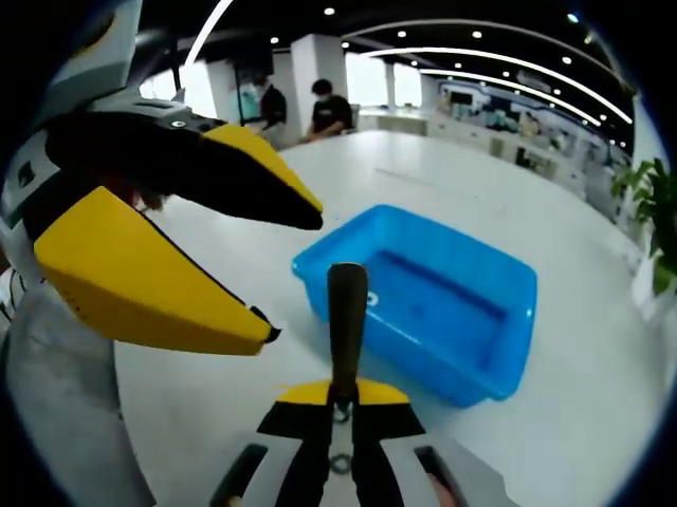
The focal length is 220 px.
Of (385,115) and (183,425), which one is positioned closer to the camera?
(183,425)

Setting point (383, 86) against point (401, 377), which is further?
point (383, 86)

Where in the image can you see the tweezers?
(348,318)

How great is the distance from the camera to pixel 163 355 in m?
0.16

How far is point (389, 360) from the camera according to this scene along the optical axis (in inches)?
5.87

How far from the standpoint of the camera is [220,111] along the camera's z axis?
2.63m

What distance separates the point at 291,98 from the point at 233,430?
4.30 meters

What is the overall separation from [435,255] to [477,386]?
0.443 feet

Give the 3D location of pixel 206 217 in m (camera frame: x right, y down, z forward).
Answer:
(-0.260, -0.101, 0.371)

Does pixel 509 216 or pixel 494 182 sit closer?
pixel 509 216

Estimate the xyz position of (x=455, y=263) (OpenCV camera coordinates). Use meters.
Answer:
(0.107, -0.005, 0.192)

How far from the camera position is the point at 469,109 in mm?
3190

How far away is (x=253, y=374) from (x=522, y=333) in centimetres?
19.5

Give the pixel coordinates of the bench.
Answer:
[571, 424]

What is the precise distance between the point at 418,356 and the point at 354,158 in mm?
562

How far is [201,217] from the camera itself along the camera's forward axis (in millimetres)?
373

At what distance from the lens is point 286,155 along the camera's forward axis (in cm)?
66.1

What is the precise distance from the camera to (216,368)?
0.15m

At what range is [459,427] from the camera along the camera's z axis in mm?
109

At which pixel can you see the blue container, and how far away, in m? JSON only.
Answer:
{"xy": [418, 354], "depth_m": 0.120}

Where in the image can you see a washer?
(370, 299)
